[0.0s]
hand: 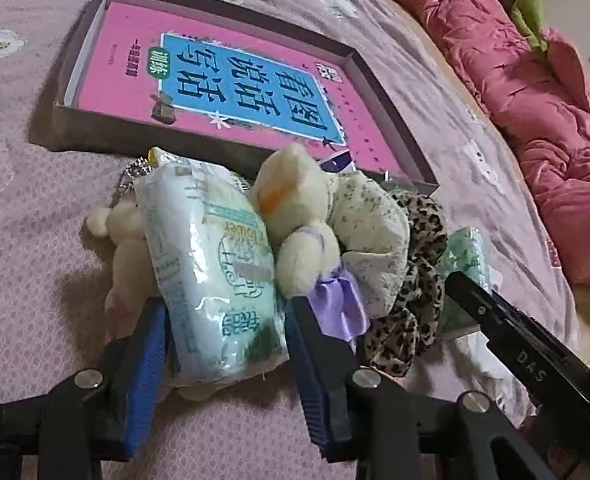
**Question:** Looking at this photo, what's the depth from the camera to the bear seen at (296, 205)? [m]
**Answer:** 0.152

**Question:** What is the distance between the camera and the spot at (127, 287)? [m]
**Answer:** 0.133

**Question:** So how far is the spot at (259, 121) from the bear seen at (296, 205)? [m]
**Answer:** 0.160

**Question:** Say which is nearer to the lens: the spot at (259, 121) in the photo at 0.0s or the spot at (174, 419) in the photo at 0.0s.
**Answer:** spot at (174, 419) in the photo at 0.0s

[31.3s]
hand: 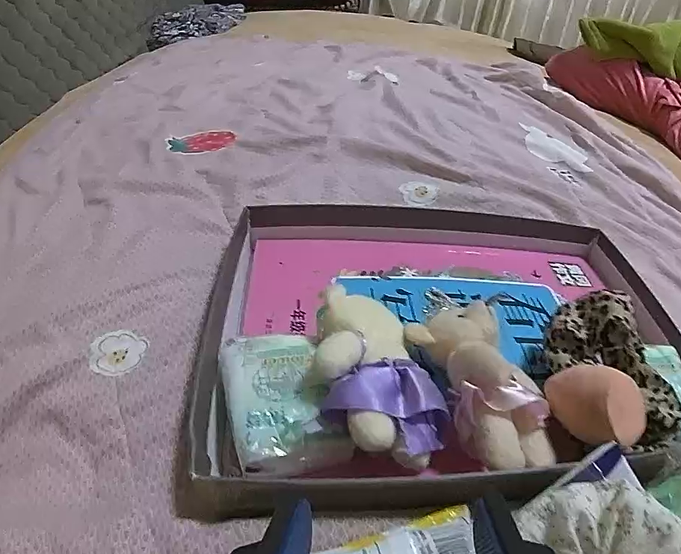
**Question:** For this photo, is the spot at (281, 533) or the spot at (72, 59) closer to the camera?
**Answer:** spot at (281, 533)

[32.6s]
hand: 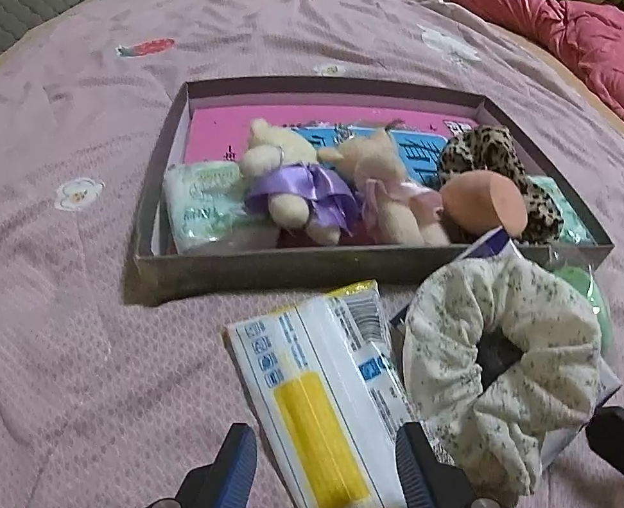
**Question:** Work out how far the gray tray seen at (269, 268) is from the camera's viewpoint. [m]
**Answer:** 0.191

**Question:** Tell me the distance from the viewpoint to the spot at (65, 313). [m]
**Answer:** 0.179

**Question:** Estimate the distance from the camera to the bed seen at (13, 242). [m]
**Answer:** 0.209

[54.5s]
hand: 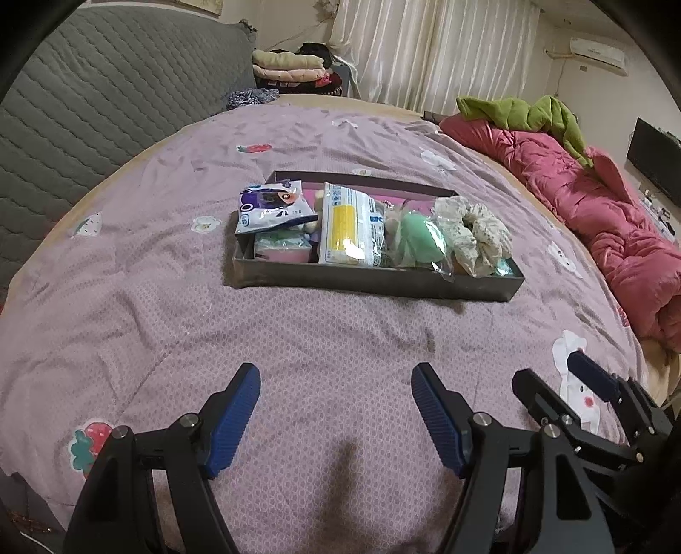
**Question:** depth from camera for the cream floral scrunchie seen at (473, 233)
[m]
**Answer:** 0.222

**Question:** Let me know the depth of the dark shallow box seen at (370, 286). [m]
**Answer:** 0.232

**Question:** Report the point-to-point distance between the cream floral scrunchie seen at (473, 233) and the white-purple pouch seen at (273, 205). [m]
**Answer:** 0.198

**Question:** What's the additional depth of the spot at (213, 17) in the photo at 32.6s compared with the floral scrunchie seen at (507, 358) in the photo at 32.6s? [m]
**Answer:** 0.343

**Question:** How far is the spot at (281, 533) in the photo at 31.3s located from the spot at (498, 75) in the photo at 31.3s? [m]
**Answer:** 0.959

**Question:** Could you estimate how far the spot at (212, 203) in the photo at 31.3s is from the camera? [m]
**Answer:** 0.385

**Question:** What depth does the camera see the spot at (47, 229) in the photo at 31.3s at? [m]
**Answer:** 0.344

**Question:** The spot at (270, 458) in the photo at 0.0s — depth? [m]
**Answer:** 0.164

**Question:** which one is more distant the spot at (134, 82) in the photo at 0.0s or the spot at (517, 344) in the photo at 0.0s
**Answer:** spot at (134, 82) in the photo at 0.0s

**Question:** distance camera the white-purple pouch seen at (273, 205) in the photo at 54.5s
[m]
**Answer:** 0.243

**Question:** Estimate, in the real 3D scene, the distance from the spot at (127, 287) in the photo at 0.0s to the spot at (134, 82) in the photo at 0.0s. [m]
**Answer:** 0.181

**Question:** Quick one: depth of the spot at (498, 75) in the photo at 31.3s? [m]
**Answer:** 0.851

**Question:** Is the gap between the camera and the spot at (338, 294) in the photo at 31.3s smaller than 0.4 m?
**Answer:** Yep

